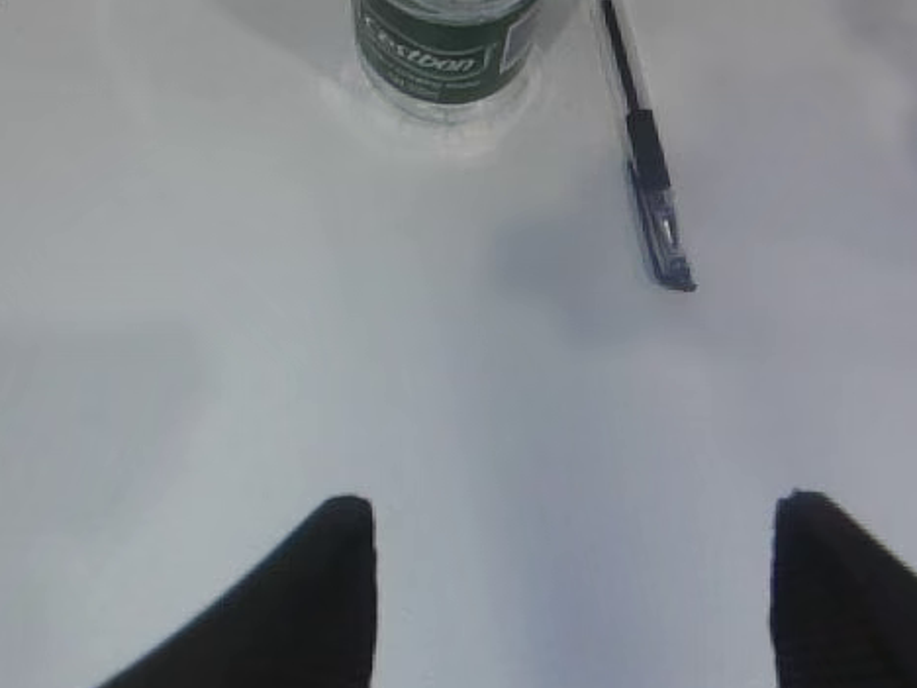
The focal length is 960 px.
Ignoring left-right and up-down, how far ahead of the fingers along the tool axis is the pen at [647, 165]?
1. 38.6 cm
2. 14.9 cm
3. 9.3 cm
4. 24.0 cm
4. 24.0 cm
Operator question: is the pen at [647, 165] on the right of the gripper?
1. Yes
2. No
1. Yes
